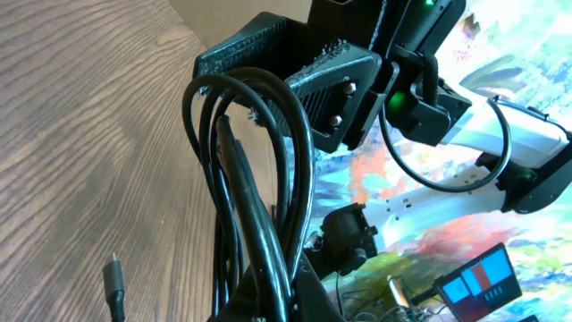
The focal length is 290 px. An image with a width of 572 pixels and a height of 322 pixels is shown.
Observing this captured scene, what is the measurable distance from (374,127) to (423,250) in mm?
770

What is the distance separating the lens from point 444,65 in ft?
3.02

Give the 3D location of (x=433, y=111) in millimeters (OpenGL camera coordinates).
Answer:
(136, 47, -269)

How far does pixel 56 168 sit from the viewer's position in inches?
9.88

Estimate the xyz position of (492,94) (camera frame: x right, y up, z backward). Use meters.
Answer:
(0.697, 0.228, -0.978)

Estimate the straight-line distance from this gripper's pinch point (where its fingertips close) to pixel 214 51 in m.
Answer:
0.12

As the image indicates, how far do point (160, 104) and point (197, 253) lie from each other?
241 mm

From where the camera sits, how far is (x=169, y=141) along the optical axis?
419 millimetres

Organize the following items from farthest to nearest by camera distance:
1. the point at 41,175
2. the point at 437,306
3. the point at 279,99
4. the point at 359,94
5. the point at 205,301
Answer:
the point at 437,306, the point at 205,301, the point at 41,175, the point at 359,94, the point at 279,99

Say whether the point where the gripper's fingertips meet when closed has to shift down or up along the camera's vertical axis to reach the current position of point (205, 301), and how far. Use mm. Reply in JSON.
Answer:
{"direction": "down", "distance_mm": 120}

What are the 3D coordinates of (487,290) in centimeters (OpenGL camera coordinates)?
(91.6, -58.7, -131.2)

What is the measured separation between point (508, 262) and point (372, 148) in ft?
2.76

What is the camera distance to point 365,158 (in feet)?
3.59

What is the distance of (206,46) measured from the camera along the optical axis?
0.80 meters

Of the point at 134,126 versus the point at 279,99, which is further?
the point at 134,126

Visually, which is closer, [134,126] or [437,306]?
[134,126]

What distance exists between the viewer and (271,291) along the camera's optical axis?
0.07 m

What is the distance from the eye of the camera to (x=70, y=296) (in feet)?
0.69

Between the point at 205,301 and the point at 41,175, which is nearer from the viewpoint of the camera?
the point at 41,175

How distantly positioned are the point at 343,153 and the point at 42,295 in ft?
3.18

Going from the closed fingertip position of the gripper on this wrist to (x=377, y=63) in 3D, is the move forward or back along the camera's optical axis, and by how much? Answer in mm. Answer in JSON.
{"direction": "forward", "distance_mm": 76}

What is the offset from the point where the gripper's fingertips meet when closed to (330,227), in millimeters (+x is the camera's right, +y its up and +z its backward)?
(69, -70, -361)

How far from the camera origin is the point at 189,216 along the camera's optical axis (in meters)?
0.37

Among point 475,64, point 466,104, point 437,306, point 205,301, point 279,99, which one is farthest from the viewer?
point 437,306

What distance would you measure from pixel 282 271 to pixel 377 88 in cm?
15.7

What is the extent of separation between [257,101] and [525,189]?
45.1 centimetres

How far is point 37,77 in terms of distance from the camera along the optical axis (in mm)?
282
